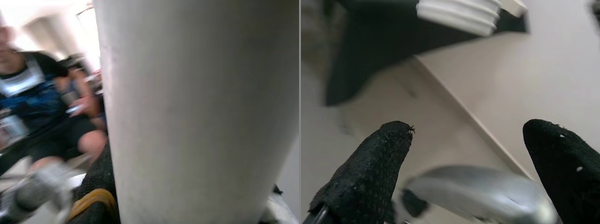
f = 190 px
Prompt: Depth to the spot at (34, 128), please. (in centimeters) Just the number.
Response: 100.6

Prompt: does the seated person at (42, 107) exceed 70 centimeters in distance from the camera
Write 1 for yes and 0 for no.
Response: 1

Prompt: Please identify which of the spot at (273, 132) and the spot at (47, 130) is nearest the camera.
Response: spot at (273, 132)

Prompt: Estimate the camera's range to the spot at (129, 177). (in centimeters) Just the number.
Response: 6.3

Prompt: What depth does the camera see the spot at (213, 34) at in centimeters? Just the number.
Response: 4.2

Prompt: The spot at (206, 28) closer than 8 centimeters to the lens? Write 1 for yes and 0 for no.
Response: 1

